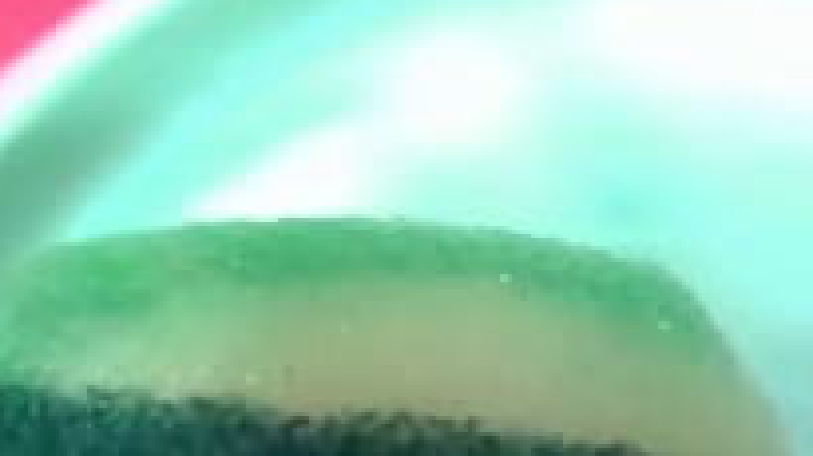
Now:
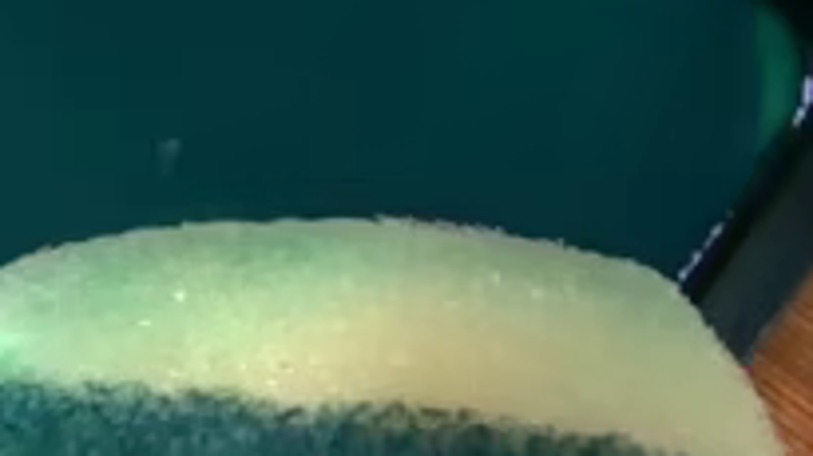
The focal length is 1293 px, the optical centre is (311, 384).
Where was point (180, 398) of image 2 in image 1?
moved
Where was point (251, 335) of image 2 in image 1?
moved
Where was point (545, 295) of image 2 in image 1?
moved
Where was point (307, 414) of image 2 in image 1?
moved
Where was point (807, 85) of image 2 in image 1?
out of view
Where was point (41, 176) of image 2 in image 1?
out of view
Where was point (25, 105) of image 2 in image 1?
out of view
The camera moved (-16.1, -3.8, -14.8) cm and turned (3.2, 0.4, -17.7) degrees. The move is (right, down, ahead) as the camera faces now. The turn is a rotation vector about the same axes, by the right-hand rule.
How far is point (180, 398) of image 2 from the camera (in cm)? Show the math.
In image 1: it moved, so can't triangulate
Depth: about 7.1 cm
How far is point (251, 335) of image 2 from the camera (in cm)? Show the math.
In image 1: it moved, so can't triangulate
Depth: about 7.4 cm
